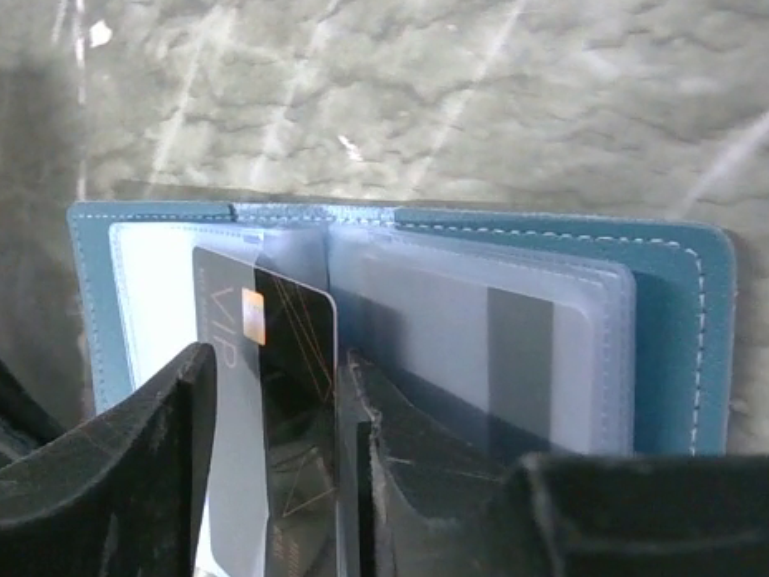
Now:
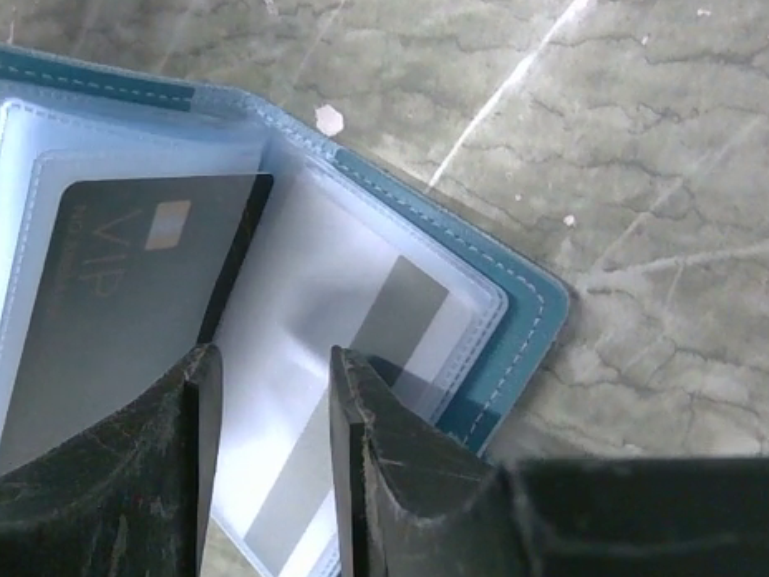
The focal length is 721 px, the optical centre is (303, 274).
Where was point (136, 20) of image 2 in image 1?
[209, 164]
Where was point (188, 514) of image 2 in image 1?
on the gripper
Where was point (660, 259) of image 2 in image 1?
out of view
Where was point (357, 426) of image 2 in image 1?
on the gripper
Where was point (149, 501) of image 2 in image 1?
on the gripper
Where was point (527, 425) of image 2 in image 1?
out of view
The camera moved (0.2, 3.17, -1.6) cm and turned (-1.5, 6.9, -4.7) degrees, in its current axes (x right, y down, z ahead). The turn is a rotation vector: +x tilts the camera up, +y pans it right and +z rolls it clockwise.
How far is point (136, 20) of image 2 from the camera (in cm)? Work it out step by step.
Match in image 1: (209, 164)
Lens distortion: small
With the camera's turn undone = (209, 164) rotated by (1.5, -6.9, 4.7) degrees = (129, 131)
Disparity in y = 131 − 20 = 111 px
Pixels from centre = 131 − 274 = -143 px
Depth = (focal length × move down − pixels from centre × move ahead) ÷ disparity = (721 × 3.17 − (-143) × (-1.6)) ÷ 111 = (2285.57 − 228.8) ÷ 111 = 2056.77 ÷ 111 = 18.5 cm
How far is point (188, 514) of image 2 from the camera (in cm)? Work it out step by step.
Match in image 1: it moves with the camera, so can't triangulate
Estimated depth ≈ 11.1 cm
